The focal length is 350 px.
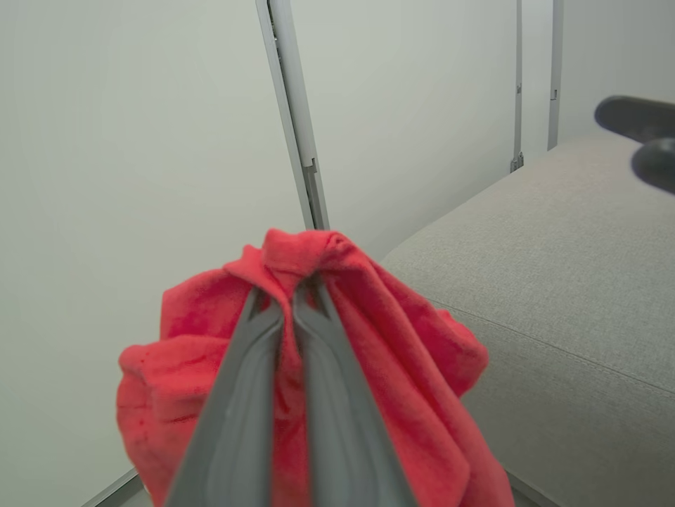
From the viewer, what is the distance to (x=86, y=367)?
53.3cm

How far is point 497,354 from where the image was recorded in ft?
1.487

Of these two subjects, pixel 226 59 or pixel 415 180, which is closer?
pixel 226 59

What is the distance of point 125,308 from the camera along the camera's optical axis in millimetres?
559

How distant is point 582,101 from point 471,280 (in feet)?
3.656

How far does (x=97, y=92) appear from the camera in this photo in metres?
0.462

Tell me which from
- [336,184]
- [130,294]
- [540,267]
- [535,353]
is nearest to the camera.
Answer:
[535,353]

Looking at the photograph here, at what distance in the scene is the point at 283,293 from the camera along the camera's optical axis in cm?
8.9

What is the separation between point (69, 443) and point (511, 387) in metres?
0.696

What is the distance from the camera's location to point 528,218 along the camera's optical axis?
2.057 feet

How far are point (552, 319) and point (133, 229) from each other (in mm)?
616

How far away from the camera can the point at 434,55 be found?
0.992 metres

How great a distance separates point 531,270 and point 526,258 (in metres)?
0.029

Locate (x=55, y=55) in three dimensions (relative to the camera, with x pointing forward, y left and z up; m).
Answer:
(0.416, 0.391, 0.276)

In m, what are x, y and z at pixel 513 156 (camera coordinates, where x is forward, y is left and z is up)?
(1.509, -0.734, 0.408)

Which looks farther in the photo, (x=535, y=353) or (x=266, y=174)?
(x=266, y=174)

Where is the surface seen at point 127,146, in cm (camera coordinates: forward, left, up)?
(50.8, 33.5, 17.2)

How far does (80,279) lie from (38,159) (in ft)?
0.625

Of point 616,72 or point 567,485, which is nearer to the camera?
point 567,485

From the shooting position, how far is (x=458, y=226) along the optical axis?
0.668m

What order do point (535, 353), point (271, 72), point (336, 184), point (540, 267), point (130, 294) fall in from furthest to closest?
1. point (336, 184)
2. point (271, 72)
3. point (130, 294)
4. point (540, 267)
5. point (535, 353)

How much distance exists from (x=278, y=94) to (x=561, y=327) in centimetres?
61.4

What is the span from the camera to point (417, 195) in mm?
1100
